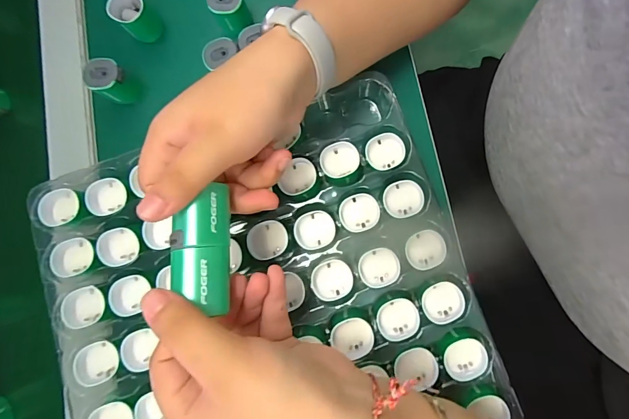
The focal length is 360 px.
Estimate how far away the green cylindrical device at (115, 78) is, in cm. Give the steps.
Endpoints: (82, 69), (141, 93)
True size ≈ 5.5 cm
Size in the image = √((141 − 82)² + (93 − 69)²) = 64 px
Distance = focal length × true size / size in the image = 360 × 5.5 / 64 = 30.9 cm
